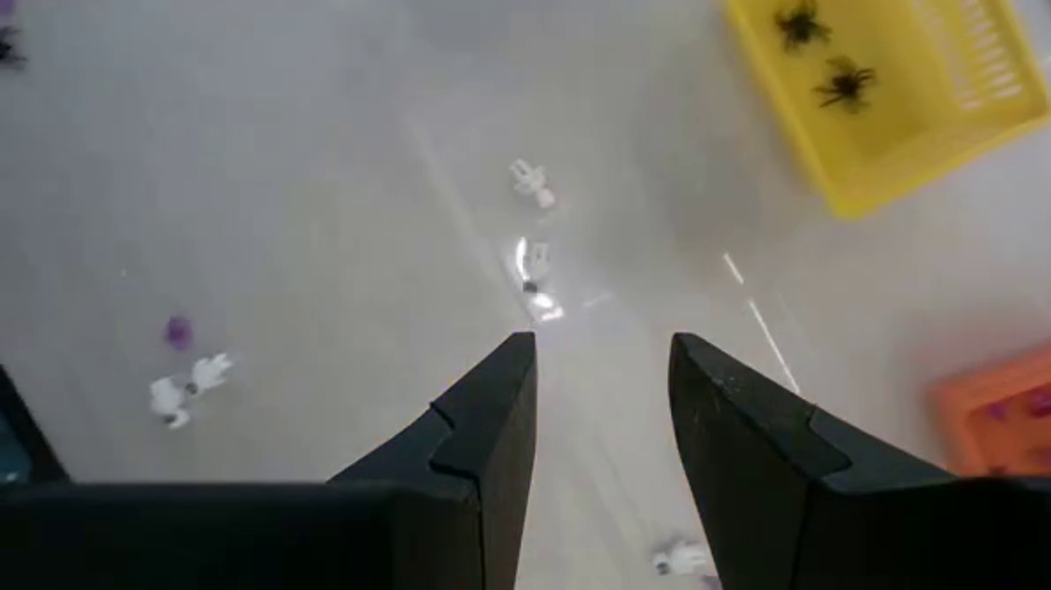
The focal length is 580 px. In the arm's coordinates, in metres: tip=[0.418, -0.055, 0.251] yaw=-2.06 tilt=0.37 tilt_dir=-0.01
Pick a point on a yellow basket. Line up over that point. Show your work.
Yellow basket: pixel (912, 7)
Spot straight below the gripper: (650, 285)
Offset right in the picture ≈ 0.143 m
Offset up in the picture ≈ 0.155 m
Picture right, in the arm's axes = (cos(yaw), sin(yaw)) = (cos(-2.06), sin(-2.06)) = (-0.470, -0.883)
Picture up, in the arm's axes = (-sin(yaw), cos(yaw)) = (0.883, -0.470)
Move = offset right × picture right + offset up × picture up = 0.143 × (-0.470, -0.883) + 0.155 × (0.883, -0.470) = (0.070, -0.199) m
New position = tip + move = (0.418, -0.055) + (0.070, -0.199) = (0.488, -0.254) m
Length of the move = √(0.070² + (-0.199)²) = 0.211 m
Lined up before the move (within 0.02 m)? 0.211 ≥ 0.02, so no
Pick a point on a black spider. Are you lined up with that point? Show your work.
Black spider: pixel (799, 23)
Spot straight below the gripper: (650, 285)
Offset right in the picture ≈ 0.084 m
Offset up in the picture ≈ 0.151 m
Picture right, in the arm's axes = (cos(yaw), sin(yaw)) = (cos(-2.06), sin(-2.06)) = (-0.470, -0.883)
Picture up, in the arm's axes = (-sin(yaw), cos(yaw)) = (0.883, -0.470)
Move = offset right × picture right + offset up × picture up = 0.084 × (-0.470, -0.883) + 0.151 × (0.883, -0.470) = (0.094, -0.145) m
New position = tip + move = (0.418, -0.055) + (0.094, -0.145) = (0.512, -0.200) m
Length of the move = √(0.094² + (-0.145)²) = 0.173 m
Lined up (within 0.02 m)? 0.173 ≥ 0.02, so no
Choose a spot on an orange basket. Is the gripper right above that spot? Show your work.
Orange basket: pixel (1034, 414)
Spot straight below the gripper: (650, 285)
Offset right in the picture ≈ 0.222 m
Offset up in the picture ≈ -0.074 m
Picture right, in the arm's axes = (cos(yaw), sin(yaw)) = (cos(-2.06), sin(-2.06)) = (-0.470, -0.883)
Picture up, in the arm's axes = (-sin(yaw), cos(yaw)) = (0.883, -0.470)
Move = offset right × picture right + offset up × picture up = 0.222 × (-0.470, -0.883) + (-0.074) × (0.883, -0.470) = (-0.170, -0.161) m
New position = tip + move = (0.418, -0.055) + (-0.170, -0.161) = (0.248, -0.216) m
Length of the move = √((-0.170)² + (-0.161)²) = 0.234 m
Lined up (within 0.02 m)? 0.234 ≥ 0.02, so no
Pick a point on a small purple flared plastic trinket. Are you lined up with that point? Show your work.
Small purple flared plastic trinket: pixel (179, 327)
Spot straight below the gripper: (650, 285)
Offset right in the picture ≈ -0.318 m
Offset up in the picture ≈ -0.031 m
Picture right, in the arm's axes = (cos(yaw), sin(yaw)) = (cos(-2.06), sin(-2.06)) = (-0.470, -0.883)
Picture up, in the arm's axes = (-sin(yaw), cos(yaw)) = (0.883, -0.470)
Move = offset right × picture right + offset up × picture up = -0.318 × (-0.470, -0.883) + (-0.031) × (0.883, -0.470) = (0.122, 0.295) m
New position = tip + move = (0.418, -0.055) + (0.122, 0.295) = (0.540, 0.240) m
Length of the move = √(0.122² + 0.295²) = 0.319 m
Lined up (within 0.02 m)? 0.319 ≥ 0.02, so no
